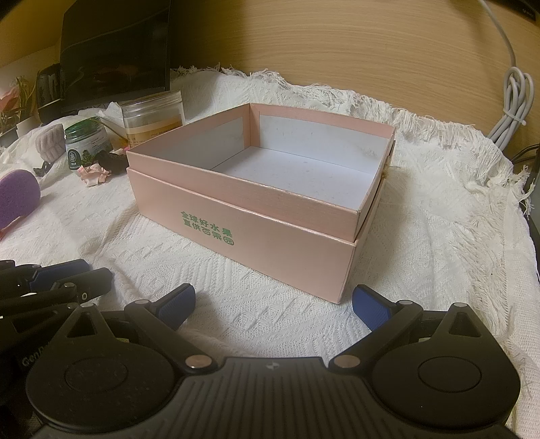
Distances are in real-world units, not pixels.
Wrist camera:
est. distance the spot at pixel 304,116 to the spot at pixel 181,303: 0.264 meters.
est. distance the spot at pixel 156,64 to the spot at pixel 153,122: 0.193 meters.
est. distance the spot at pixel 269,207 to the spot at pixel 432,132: 0.305 meters.
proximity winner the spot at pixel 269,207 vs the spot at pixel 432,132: The spot at pixel 269,207.
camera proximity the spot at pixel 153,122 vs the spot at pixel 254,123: The spot at pixel 153,122.
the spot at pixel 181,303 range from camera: 0.115 meters.
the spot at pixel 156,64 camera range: 0.314 meters.
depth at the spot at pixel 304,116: 0.290 meters.
